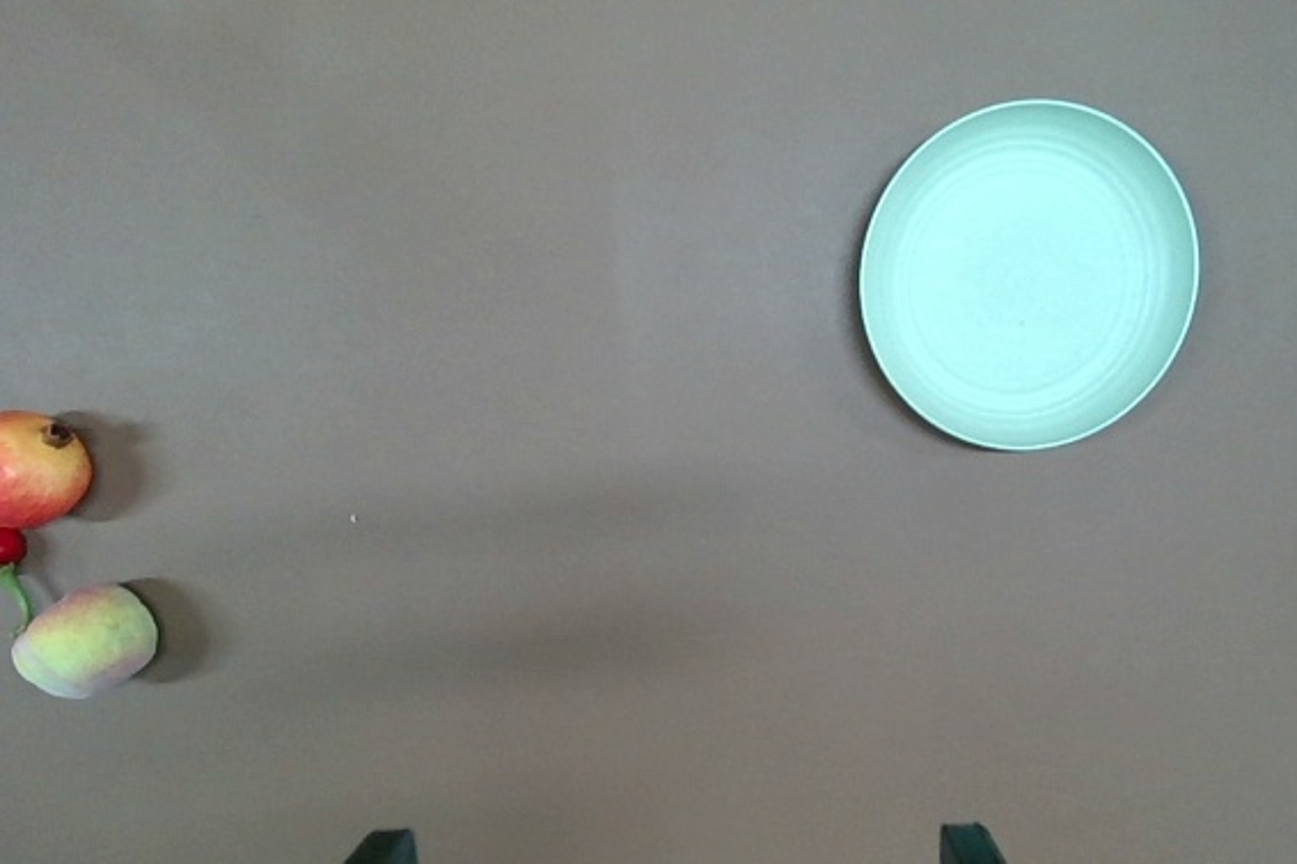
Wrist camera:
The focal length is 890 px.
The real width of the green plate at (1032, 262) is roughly 8.9 inches.
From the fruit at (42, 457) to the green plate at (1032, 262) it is 27.2 inches.
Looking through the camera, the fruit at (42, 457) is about 23.7 inches away.
